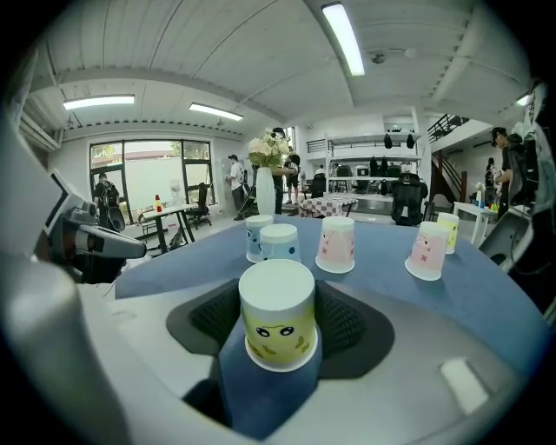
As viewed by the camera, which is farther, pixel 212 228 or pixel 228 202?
pixel 228 202

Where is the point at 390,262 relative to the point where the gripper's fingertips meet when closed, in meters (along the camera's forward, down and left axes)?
(0.092, 0.033, -0.217)

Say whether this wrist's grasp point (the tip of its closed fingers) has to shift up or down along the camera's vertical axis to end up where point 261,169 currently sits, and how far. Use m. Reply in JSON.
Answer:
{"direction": "up", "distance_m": 0.233}

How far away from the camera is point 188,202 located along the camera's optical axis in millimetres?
3550

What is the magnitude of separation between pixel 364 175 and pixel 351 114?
1666mm

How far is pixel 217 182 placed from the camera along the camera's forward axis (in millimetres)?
3891

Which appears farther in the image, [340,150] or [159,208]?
[340,150]

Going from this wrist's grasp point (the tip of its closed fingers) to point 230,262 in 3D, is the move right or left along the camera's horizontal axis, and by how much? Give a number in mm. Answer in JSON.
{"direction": "left", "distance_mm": 94}

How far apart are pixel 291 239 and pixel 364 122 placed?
8719 mm

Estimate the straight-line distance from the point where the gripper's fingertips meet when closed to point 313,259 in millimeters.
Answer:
162

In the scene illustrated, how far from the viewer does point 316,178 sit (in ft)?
10.598

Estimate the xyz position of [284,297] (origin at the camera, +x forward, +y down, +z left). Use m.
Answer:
(0.066, 0.044, -0.003)

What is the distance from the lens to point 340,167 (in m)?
2.551

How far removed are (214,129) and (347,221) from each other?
4.829 m

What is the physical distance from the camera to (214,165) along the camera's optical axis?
388.6 centimetres

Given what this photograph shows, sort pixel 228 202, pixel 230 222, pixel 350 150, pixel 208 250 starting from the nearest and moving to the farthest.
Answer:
1. pixel 208 250
2. pixel 230 222
3. pixel 228 202
4. pixel 350 150

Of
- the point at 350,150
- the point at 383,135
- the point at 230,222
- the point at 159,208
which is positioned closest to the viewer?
the point at 159,208

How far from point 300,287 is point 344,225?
151 millimetres

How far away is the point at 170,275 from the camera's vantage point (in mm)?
200

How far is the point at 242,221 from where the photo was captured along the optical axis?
3553 mm

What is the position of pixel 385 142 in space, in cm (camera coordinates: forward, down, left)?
(179.2, -136.8, -190.5)

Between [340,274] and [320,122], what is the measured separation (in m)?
8.944

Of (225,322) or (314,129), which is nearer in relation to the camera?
(225,322)

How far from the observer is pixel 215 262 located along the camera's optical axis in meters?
0.251

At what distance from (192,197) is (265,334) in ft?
14.838

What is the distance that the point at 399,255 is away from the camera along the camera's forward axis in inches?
8.35

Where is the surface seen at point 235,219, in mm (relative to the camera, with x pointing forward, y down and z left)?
(3599, 48, 1244)
